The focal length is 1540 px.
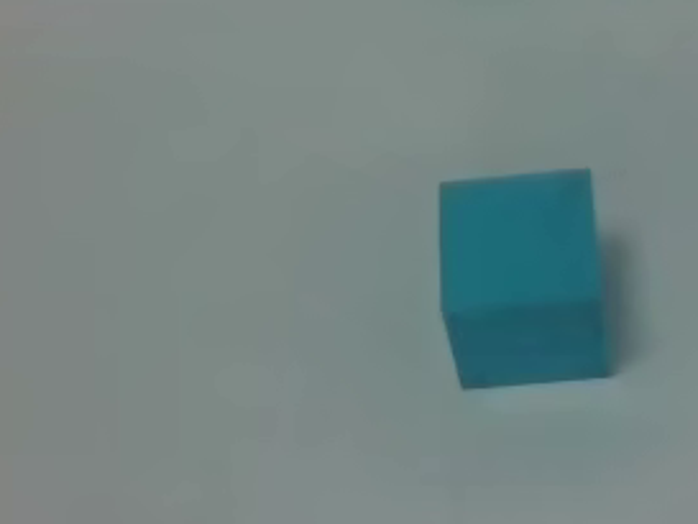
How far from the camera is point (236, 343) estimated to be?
42.7 cm

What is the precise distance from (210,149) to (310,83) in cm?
3.9

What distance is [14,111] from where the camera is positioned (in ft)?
1.626

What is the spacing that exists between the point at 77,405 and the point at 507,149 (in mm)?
144

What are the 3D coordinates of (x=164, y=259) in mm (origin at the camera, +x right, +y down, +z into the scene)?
(-53, -1, 449)

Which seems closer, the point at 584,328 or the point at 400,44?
the point at 584,328

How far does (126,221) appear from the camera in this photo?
0.460 metres

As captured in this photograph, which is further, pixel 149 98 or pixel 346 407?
pixel 149 98

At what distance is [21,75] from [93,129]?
0.037 meters

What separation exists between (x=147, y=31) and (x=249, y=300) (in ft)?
0.390

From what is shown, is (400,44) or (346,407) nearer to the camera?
(346,407)

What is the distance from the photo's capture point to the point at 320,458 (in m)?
0.400

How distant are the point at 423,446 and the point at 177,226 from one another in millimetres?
108

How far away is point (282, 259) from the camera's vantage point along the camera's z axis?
442mm

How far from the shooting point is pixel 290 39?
1.628 feet

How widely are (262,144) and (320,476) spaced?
118 mm

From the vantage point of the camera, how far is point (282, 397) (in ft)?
1.357

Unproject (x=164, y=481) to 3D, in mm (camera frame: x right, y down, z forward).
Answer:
(-48, 57, 404)

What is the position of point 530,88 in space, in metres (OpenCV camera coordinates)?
(0.055, -0.053, 0.467)

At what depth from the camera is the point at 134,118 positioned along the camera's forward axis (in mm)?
485

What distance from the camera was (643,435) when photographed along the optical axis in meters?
0.389
